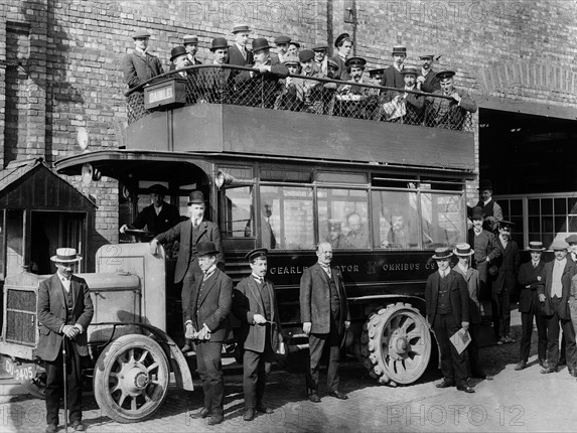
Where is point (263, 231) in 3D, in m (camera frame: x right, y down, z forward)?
(-0.29, 0.17, 8.54)

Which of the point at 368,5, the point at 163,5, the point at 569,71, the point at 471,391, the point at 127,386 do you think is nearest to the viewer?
the point at 127,386

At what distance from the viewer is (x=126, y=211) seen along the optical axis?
32.8ft

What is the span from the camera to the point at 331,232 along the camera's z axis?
9.16 metres

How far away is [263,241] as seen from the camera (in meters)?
8.54

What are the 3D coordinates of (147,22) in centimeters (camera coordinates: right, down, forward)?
(-233, -321, 1217)

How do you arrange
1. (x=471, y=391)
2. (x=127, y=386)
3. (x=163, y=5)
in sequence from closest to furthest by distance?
(x=127, y=386) < (x=471, y=391) < (x=163, y=5)

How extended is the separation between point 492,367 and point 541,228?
962 centimetres

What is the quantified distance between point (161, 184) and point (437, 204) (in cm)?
380

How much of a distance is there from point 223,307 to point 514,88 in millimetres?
11860

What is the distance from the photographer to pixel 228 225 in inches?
327

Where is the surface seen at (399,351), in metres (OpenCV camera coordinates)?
(1.41, 1.72, 9.37)

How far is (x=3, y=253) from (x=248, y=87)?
387 cm

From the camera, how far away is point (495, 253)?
38.5 ft

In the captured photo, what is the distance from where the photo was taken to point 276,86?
353 inches

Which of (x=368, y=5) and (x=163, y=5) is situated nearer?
(x=163, y=5)

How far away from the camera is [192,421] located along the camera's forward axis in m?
7.49

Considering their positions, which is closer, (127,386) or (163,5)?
(127,386)

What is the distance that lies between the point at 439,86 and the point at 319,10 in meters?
4.01

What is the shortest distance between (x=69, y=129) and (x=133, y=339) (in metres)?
4.95

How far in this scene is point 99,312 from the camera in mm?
7855

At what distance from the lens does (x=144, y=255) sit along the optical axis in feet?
26.6

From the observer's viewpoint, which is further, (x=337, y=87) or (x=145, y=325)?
(x=337, y=87)
